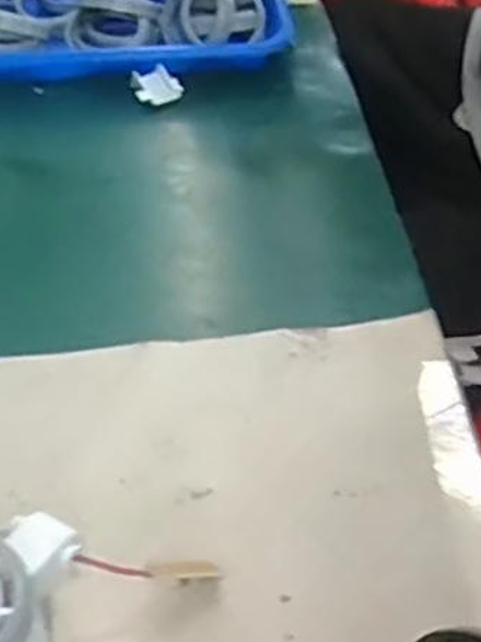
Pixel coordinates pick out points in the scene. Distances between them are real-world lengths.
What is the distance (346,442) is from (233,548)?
0.07 metres

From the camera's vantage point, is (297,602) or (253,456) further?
(253,456)

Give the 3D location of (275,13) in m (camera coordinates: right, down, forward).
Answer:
(0.025, -0.223, 0.646)

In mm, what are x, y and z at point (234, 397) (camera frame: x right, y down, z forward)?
(-3, 36, 415)

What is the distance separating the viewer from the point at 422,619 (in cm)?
33.4

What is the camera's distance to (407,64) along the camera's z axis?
3.031ft

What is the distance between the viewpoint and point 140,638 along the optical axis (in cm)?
33.4

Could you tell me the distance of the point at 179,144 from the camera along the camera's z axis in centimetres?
59.8

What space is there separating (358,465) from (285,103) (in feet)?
1.04

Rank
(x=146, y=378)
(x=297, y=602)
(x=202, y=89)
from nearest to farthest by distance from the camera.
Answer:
1. (x=297, y=602)
2. (x=146, y=378)
3. (x=202, y=89)

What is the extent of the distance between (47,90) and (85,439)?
1.022ft

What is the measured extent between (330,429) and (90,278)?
228 mm

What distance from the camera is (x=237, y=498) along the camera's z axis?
0.38m

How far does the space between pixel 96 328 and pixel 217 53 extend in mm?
211

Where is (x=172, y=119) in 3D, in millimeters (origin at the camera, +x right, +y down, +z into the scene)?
(-46, -137, 604)

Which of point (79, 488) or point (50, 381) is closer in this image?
point (79, 488)

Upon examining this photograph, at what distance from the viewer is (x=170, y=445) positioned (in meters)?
0.40

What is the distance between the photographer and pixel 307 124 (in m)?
0.61

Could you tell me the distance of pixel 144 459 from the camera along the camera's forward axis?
38.9 cm

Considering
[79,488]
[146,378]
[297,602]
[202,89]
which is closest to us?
[297,602]

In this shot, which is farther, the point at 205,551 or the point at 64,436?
the point at 64,436

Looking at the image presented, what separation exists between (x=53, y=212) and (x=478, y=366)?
36.8cm

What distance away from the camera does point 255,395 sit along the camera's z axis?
416mm
